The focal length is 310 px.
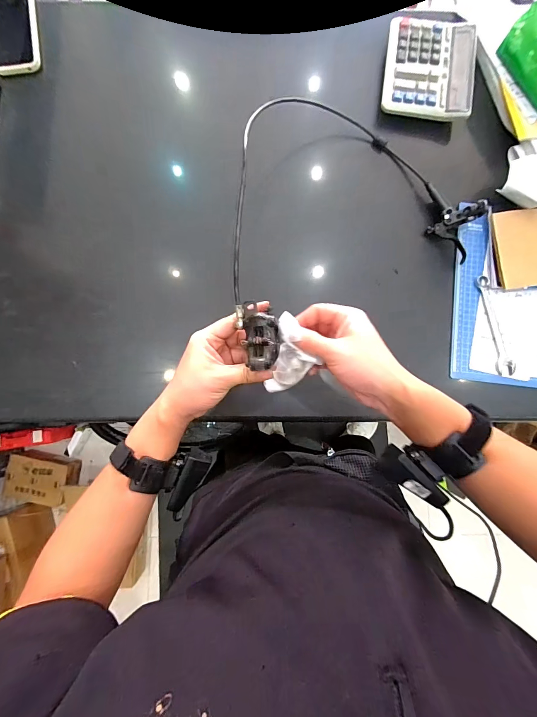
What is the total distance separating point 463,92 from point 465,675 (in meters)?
0.777

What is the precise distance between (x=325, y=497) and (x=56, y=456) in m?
1.393

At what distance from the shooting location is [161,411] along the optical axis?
1.082 feet

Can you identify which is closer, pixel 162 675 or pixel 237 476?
pixel 162 675

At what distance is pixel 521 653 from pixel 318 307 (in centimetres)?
30.4

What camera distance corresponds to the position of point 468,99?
539 mm

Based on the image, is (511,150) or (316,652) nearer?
(316,652)

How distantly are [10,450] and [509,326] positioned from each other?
169.8cm

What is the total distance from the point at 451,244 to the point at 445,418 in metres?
0.391

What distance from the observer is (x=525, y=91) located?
1.776ft

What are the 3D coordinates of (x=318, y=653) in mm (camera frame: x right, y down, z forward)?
(29, 170, 177)

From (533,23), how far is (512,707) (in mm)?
853

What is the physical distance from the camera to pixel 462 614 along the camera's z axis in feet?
0.711

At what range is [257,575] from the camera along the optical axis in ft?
0.776

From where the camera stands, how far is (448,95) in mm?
543

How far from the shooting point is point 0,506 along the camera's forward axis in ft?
4.426

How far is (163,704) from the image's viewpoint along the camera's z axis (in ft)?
0.525

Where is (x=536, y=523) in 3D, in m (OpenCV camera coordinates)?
(0.241, 0.148, 0.276)

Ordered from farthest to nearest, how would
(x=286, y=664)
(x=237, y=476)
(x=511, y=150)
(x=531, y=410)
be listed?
(x=531, y=410)
(x=511, y=150)
(x=237, y=476)
(x=286, y=664)

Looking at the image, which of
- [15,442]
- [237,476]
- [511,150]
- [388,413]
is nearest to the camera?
[388,413]

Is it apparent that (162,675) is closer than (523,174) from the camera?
Yes

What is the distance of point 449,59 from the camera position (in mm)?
551

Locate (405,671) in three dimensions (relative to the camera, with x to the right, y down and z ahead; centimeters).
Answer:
(7.3, 16.5, 16.2)
